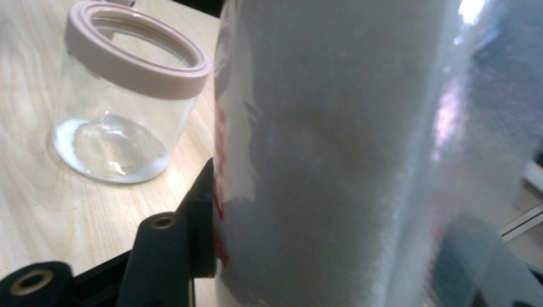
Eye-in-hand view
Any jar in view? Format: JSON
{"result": true}

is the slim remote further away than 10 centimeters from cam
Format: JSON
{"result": null}

